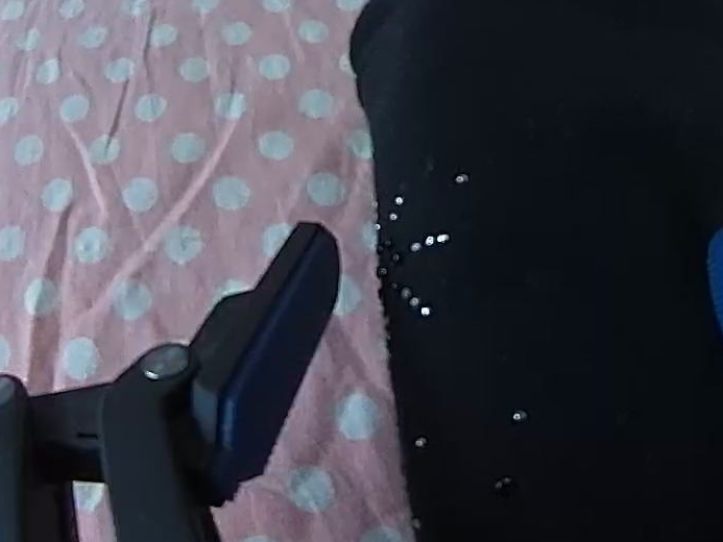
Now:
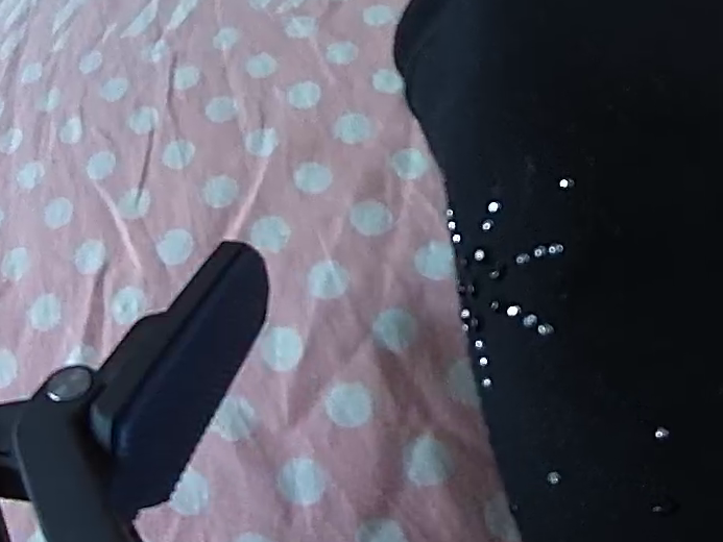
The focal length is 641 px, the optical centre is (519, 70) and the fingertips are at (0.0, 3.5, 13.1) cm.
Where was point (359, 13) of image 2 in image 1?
out of view
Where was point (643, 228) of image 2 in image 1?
[572, 228]
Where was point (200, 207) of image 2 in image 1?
[167, 161]
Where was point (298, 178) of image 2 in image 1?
[262, 144]
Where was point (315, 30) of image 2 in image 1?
[290, 7]
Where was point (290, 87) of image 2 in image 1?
[262, 57]
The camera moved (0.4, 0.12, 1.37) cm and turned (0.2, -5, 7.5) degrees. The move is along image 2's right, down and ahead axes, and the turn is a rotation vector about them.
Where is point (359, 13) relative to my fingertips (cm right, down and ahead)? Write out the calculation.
In image 1: out of view, so can't triangulate
Estimated depth ≈ 20.2 cm
Right of the camera ≈ -5.2 cm
Down from the camera ≈ -1.9 cm
From the fingertips = (right, down, depth) - fingertips = (-5.2, -1.9, 20.2) - (0.0, 3.5, 13.1) = (-5.2, -5.4, 7.1) cm
Between the fingers? no
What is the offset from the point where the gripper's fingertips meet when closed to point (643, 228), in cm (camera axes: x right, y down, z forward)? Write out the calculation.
In image 1: (572, 228)
Lens distortion: too large to triangulate
Estimated depth ≈ 10.3 cm
Right of the camera = (x - centre x) * depth / focal length = (643 - 519) * 10.3 / 641 = 2.0 cm
Down from the camera = (y - centre y) * depth / focal length = (228 - 70) * 10.3 / 641 = 2.5 cm
From the fingertips = (right, down, depth) - fingertips = (2.0, 2.5, 10.3) - (0.0, 3.5, 13.1) = (2.0, -1.0, -2.8) cm
Between the fingers? maybe
